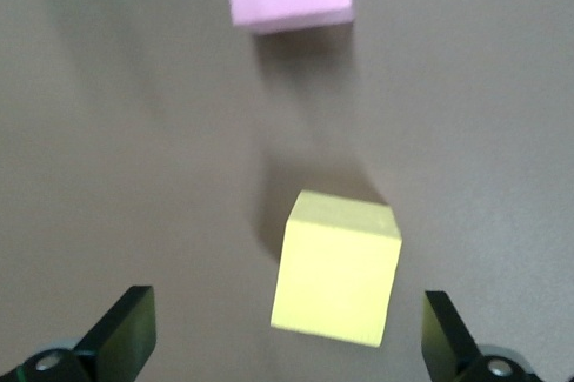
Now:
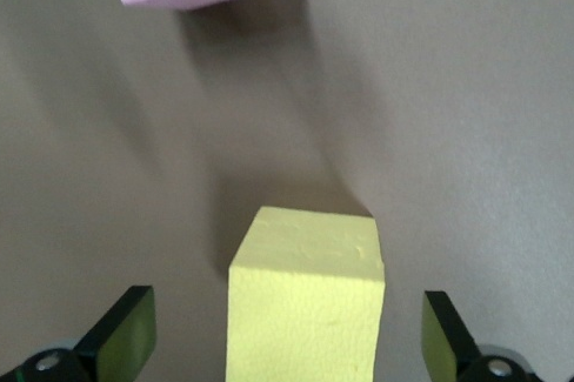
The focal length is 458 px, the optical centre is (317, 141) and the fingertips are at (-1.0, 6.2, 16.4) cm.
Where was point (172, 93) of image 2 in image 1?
[240, 97]
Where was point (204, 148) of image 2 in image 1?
[261, 143]
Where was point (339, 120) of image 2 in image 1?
[368, 128]
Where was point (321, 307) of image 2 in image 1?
[352, 256]
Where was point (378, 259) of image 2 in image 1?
[394, 228]
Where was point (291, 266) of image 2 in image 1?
[331, 224]
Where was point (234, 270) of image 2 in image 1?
[291, 222]
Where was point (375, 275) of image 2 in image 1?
[394, 235]
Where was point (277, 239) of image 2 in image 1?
[317, 210]
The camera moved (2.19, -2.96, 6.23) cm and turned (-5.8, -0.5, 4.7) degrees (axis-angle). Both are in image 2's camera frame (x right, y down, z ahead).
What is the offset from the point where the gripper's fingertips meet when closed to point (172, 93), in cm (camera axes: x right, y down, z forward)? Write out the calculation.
In image 1: (240, 97)
Lens distortion: small
Without the rotation = (240, 97) rotated by (5.8, 0.5, -4.7) degrees = (238, 56)
Parallax in x = 238 − 172 = 66 px
Pixels from centre = 238 − 317 = -79 px
Depth = (focal length × move right − pixels from centre × move ahead) / parallax = (458 × 2.19 − (-79) × 6.23) / 66 = (1003.02 − (-492.17)) / 66 = 1495.19 / 66 = 22.7 cm
Right of the camera = (x − centre x) × depth / focal length = (172 − 317) × 22.7 / 458 = -7.2 cm
Down from the camera = (y − centre y) × depth / focal length = (93 − 141) × 22.7 / 458 = -2.4 cm
From the fingertips = (right, down, depth) − fingertips = (-7.2, -2.4, 22.7) − (-1.0, 6.2, 16.4) = (-6.2, -8.6, 6.3) cm
Between the fingers? no
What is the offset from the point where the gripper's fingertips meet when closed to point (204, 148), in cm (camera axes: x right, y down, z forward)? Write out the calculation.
In image 1: (261, 143)
Lens distortion: small
Without the rotation = (261, 143) rotated by (5.8, 0.5, -4.7) degrees = (263, 101)
Parallax in x = 263 − 204 = 59 px
Pixels from centre = 263 − 317 = -54 px
Depth = (focal length × move right − pixels from centre × move ahead) / parallax = (458 × 2.19 − (-54) × 6.23) / 59 = (1003.02 − (-336.42)) / 59 = 1339.44 / 59 = 22.7 cm
Right of the camera = (x − centre x) × depth / focal length = (204 − 317) × 22.7 / 458 = -5.6 cm
Down from the camera = (y − centre y) × depth / focal length = (148 − 141) × 22.7 / 458 = 0.3 cm
From the fingertips = (right, down, depth) − fingertips = (-5.6, 0.3, 22.7) − (-1.0, 6.2, 16.4) = (-4.6, -5.9, 6.3) cm
Between the fingers? no
